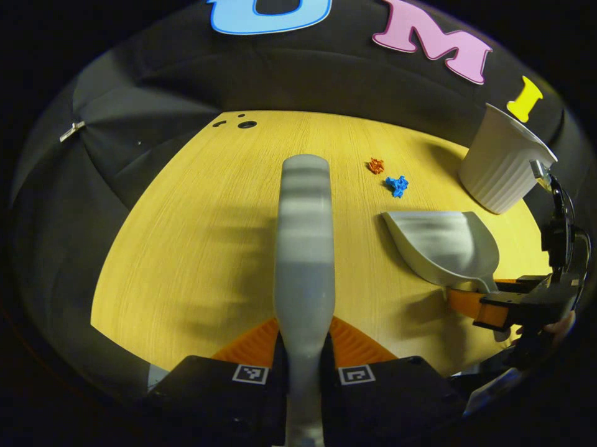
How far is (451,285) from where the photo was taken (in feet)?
0.702

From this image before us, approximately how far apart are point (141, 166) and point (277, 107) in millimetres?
470

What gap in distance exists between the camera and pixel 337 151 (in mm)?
396

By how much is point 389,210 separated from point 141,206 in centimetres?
45.7

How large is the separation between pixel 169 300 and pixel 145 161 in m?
0.524

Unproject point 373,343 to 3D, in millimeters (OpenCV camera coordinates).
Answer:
(45, 81, 93)

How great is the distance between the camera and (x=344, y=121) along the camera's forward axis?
48.6 cm

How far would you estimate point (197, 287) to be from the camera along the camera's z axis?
0.734 ft

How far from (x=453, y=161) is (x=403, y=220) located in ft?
1.179

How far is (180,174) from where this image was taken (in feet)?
1.143

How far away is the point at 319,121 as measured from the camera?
0.479 metres

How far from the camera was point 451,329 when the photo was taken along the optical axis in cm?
18.2

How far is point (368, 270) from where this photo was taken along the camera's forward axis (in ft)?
0.806

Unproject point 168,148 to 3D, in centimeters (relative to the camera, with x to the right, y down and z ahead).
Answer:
(-40.7, -27.1, 48.6)

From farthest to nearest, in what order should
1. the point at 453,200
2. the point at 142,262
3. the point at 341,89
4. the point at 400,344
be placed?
the point at 341,89 > the point at 453,200 > the point at 142,262 > the point at 400,344

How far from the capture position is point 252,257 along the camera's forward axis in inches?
10.01

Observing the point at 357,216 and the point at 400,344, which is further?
the point at 357,216

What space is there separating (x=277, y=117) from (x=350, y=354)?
0.601 metres

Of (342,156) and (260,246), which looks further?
(342,156)

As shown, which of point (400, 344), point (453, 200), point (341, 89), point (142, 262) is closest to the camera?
point (400, 344)

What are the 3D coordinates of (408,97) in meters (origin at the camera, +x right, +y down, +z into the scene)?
(0.306, -0.405, 0.386)

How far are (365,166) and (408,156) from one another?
142 millimetres

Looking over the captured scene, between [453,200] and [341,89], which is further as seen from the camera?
[341,89]
